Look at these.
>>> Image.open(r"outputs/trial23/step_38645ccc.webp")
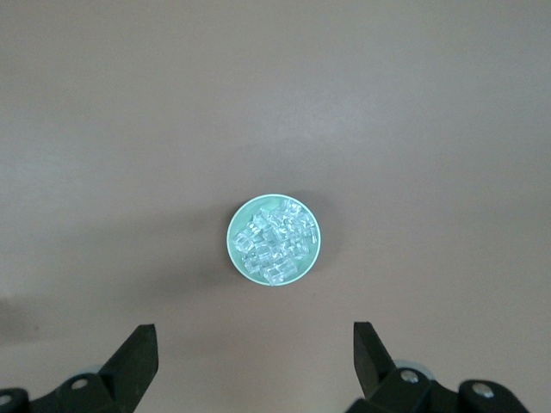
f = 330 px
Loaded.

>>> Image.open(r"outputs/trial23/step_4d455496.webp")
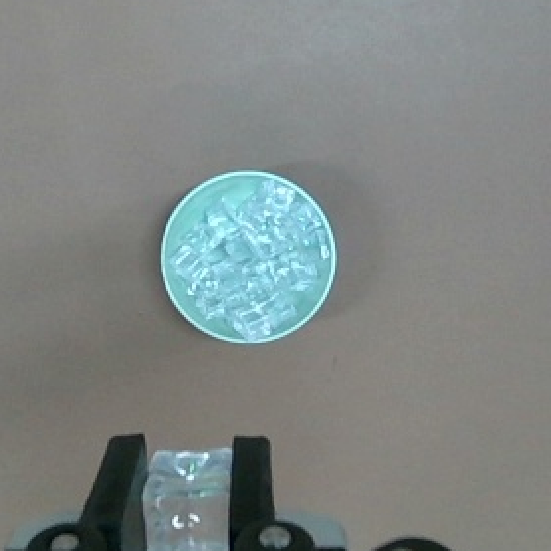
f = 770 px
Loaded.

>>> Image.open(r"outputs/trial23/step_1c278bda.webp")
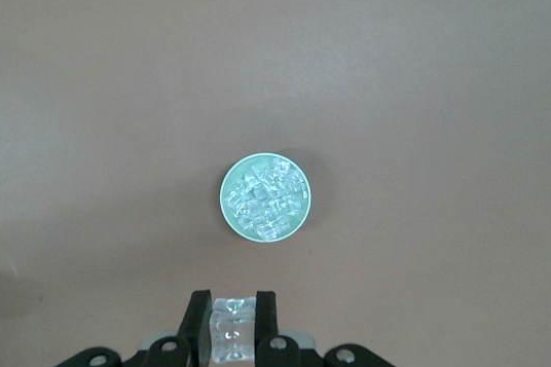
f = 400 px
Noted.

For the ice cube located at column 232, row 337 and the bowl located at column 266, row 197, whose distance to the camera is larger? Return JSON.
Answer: {"answer": "bowl"}
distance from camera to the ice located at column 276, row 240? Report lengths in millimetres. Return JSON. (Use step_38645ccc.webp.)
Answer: {"answer_mm": 484}
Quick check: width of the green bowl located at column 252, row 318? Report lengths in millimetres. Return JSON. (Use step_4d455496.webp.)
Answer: {"answer_mm": 134}
